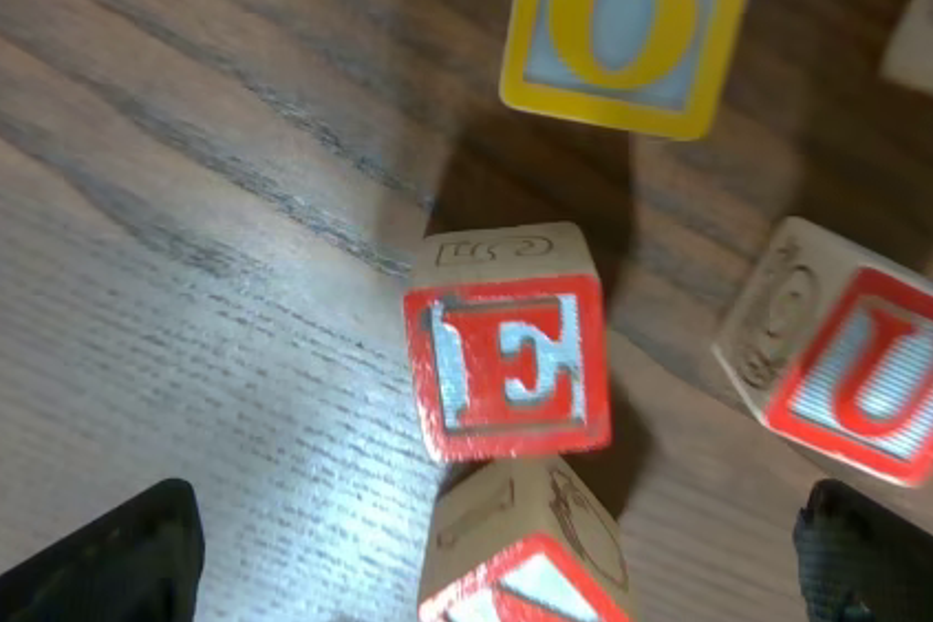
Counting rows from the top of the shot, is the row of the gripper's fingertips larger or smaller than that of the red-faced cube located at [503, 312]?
larger
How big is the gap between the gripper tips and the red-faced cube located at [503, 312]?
3.0 cm
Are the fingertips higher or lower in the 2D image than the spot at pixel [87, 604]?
higher
